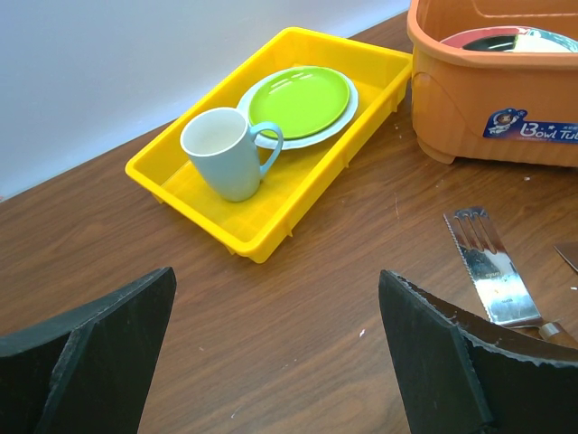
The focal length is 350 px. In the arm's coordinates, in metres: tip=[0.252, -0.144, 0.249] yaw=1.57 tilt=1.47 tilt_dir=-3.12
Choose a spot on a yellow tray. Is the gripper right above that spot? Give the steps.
Yellow tray: at (251, 226)
Where the gripper would land: (334, 385)
Error right in the picture ~ -0.091 m
Error up in the picture ~ 0.191 m
Picture right, in the arm's axes = (cos(yaw), sin(yaw)) = (cos(1.57), sin(1.57)) = (0.001, 1.000)
Picture up, in the arm's axes = (-sin(yaw), cos(yaw)) = (-1.000, 0.001)
Move = error right * picture right + error up * picture up = -0.091 * (0.001, 1.000) + 0.191 * (-1.000, 0.001) = (-0.191, -0.091) m
Goal = tip + move = (0.252, -0.144) + (-0.191, -0.091) = (0.061, -0.235) m
Length of the move = sqrt((-0.191)**2 + (-0.091)**2) = 0.212 m
Lined up (within 0.02 m)? 0.212 >= 0.02, so no
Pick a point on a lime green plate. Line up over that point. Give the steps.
Lime green plate: at (305, 99)
Where the gripper would land: (334, 385)
Error right in the picture ~ -0.008 m
Error up in the picture ~ 0.376 m
Picture right, in the arm's axes = (cos(yaw), sin(yaw)) = (cos(1.57), sin(1.57)) = (0.001, 1.000)
Picture up, in the arm's axes = (-sin(yaw), cos(yaw)) = (-1.000, 0.001)
Move = error right * picture right + error up * picture up = -0.008 * (0.001, 1.000) + 0.376 * (-1.000, 0.001) = (-0.376, -0.008) m
Goal = tip + move = (0.252, -0.144) + (-0.376, -0.008) = (-0.124, -0.152) m
Length of the move = sqrt((-0.376)**2 + (-0.008)**2) = 0.376 m
Lined up to begin with (within 0.02 m)? 0.376 >= 0.02, so no
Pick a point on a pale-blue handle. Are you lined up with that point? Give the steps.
Pale-blue handle: at (265, 126)
Where the gripper would land: (334, 385)
Error right in the picture ~ -0.049 m
Error up in the picture ~ 0.262 m
Picture right, in the arm's axes = (cos(yaw), sin(yaw)) = (cos(1.57), sin(1.57)) = (0.001, 1.000)
Picture up, in the arm's axes = (-sin(yaw), cos(yaw)) = (-1.000, 0.001)
Move = error right * picture right + error up * picture up = -0.049 * (0.001, 1.000) + 0.262 * (-1.000, 0.001) = (-0.262, -0.049) m
Goal = tip + move = (0.252, -0.144) + (-0.262, -0.049) = (-0.010, -0.193) m
Length of the move = sqrt((-0.262)**2 + (-0.049)**2) = 0.267 m
Lined up (within 0.02 m)? 0.267 >= 0.02, so no
